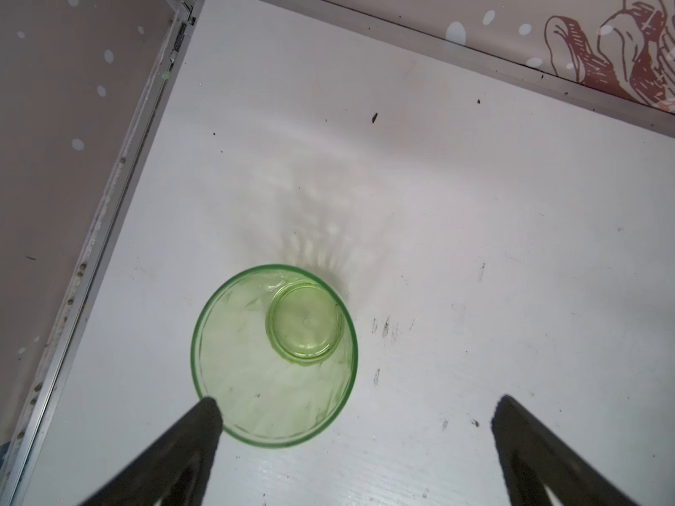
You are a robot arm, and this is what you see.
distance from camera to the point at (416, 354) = 226 millimeters.
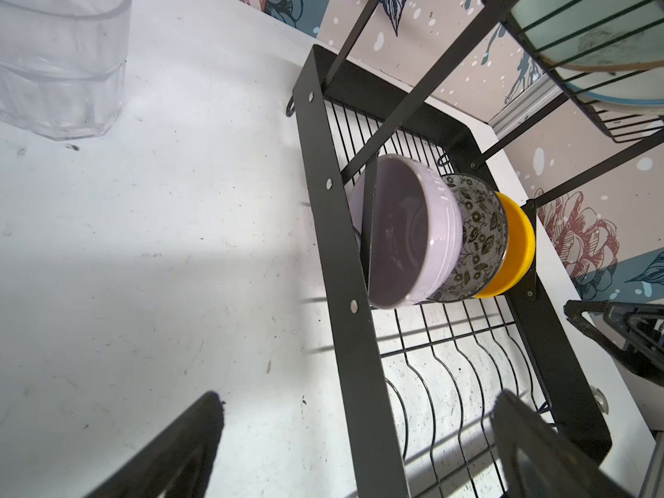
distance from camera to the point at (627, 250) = 528 millimeters.
